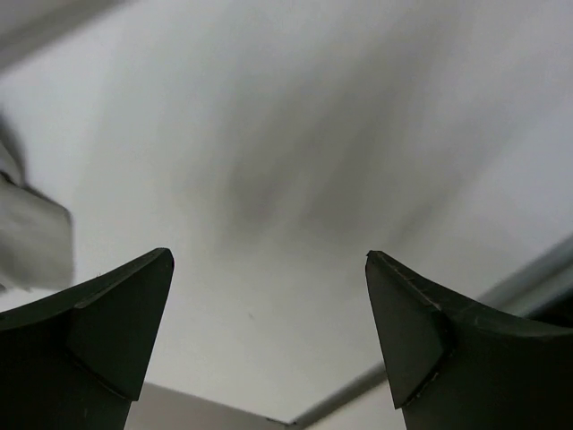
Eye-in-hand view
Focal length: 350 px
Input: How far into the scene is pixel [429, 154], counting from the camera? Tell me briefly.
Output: The depth is 18.7 centimetres.
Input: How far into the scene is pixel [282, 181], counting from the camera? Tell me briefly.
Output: The depth is 19.9 centimetres.
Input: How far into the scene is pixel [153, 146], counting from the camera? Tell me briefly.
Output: The depth is 18.6 centimetres.
